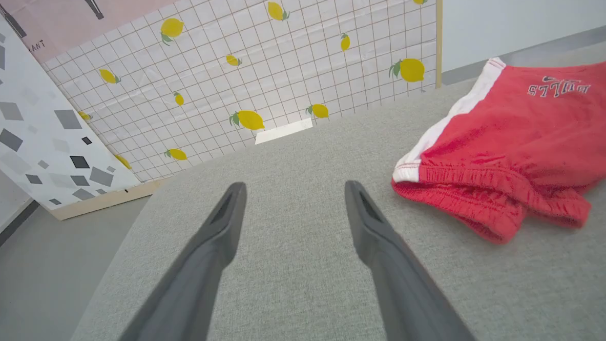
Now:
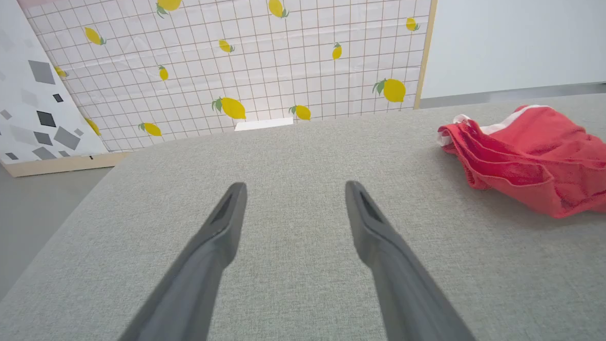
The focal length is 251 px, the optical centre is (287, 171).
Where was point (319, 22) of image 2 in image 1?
[321, 16]
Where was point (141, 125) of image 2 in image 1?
[166, 153]
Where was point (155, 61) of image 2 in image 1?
[169, 88]
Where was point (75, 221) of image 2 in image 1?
[122, 260]
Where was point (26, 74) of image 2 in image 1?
[54, 123]
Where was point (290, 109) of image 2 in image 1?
[307, 110]
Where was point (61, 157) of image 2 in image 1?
[99, 195]
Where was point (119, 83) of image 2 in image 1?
[139, 116]
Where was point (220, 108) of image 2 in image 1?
[237, 122]
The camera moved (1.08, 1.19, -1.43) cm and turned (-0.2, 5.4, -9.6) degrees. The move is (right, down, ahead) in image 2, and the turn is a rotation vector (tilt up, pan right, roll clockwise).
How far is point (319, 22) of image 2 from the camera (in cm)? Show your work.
In image 1: (321, 16)
Lens distortion: small
Without the rotation = (321, 16) rotated by (0.2, -5.4, 9.6) degrees = (322, 23)
Parallax in x = 322 − 319 = 3 px, too small to triangulate
Estimated depth ≈ 77.3 cm
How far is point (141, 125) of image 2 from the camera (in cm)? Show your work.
In image 1: (166, 153)
Lens distortion: small
Without the rotation = (166, 153) rotated by (0.2, -5.4, 9.6) degrees = (141, 128)
Parallax in y = 128 − 125 = 3 px, too small to triangulate
Estimated depth ≈ 98.8 cm
